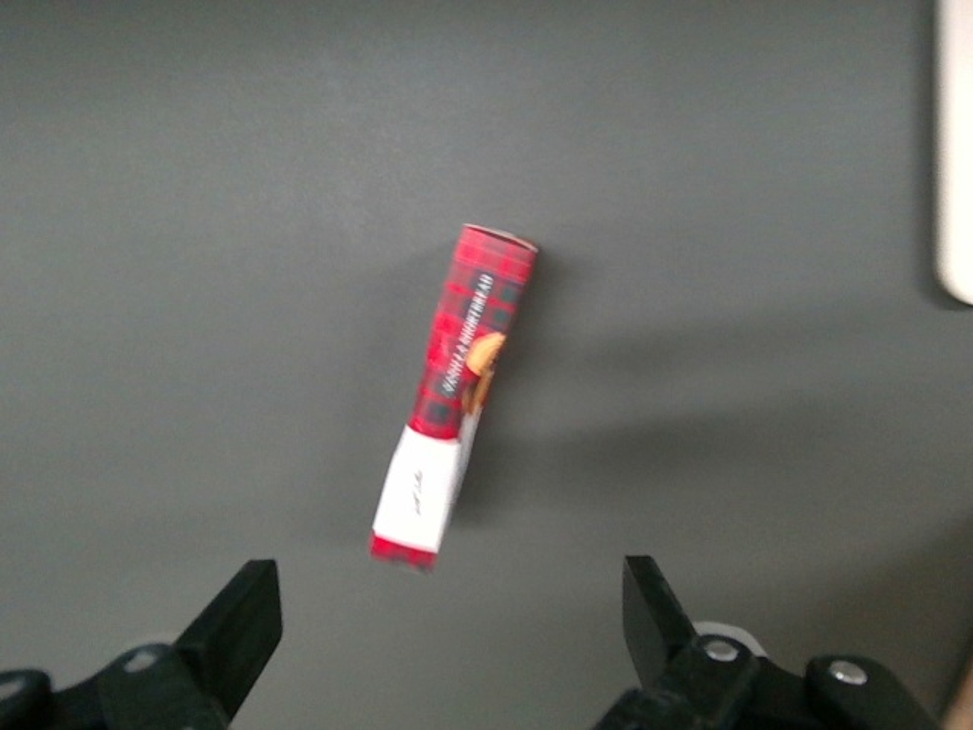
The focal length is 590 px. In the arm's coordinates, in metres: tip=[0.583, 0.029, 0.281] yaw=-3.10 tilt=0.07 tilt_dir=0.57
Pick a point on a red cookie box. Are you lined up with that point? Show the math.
Red cookie box: pixel (465, 365)
Spot straight below the gripper: (494, 368)
Error right in the image ~ -0.011 m
Error up in the image ~ 0.022 m
Image right, in the arm's axes = (cos(yaw), sin(yaw)) = (cos(-3.10), sin(-3.10)) = (-0.999, -0.042)
Image up, in the arm's axes = (-sin(yaw), cos(yaw)) = (0.042, -0.999)
Move = error right * image right + error up * image up = -0.011 * (-0.999, -0.042) + 0.022 * (0.042, -0.999) = (0.012, -0.022) m
Target = tip + move = (0.583, 0.029) + (0.012, -0.022) = (0.595, 0.007) m
Distance to move = sqrt(0.012**2 + (-0.022)**2) = 0.025 m
Lined up (within 0.02 m)? 0.025 >= 0.02, so no
